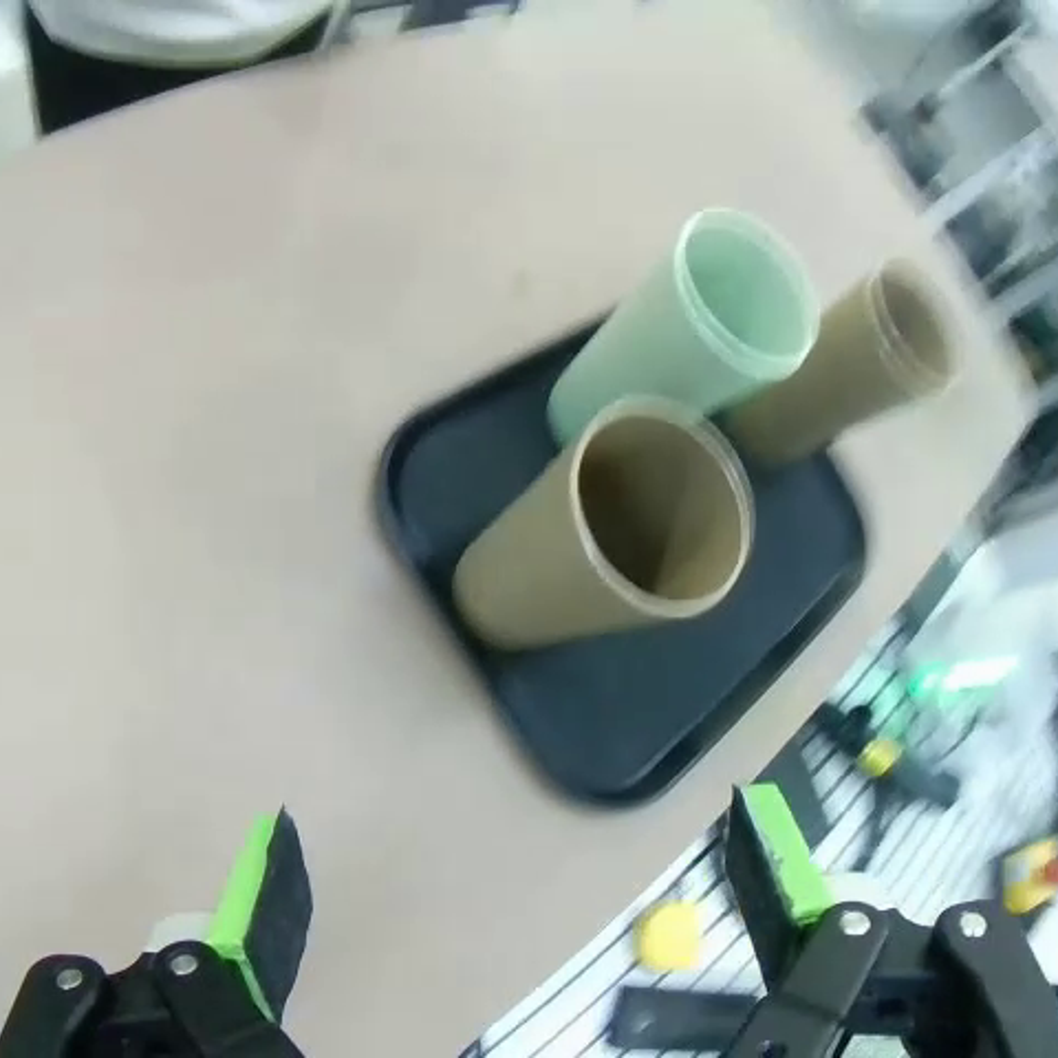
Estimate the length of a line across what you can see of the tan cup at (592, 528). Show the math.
Physical size ≈ 8.1 cm
Edge pixels: (540, 476), (682, 618)
Apparent size = √((682 - 540)² + (618 - 476)²) = 201 px
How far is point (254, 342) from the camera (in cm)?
43.5
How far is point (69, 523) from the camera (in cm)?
37.1
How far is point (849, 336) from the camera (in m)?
0.430
